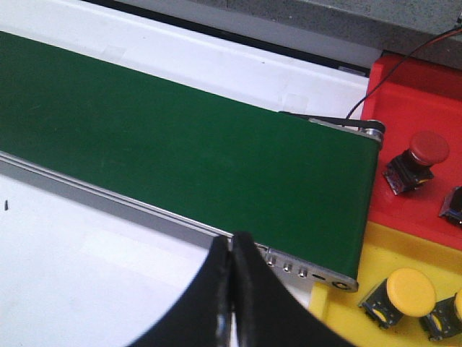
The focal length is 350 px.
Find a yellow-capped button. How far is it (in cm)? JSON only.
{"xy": [411, 293], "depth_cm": 28.5}
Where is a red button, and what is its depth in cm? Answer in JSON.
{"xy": [429, 147], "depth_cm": 35.6}
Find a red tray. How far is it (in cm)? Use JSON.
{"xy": [419, 99], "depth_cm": 49.0}
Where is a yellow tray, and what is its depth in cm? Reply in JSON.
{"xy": [390, 249], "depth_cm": 37.6}
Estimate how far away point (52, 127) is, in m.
0.373
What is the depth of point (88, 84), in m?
0.403
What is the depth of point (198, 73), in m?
0.510
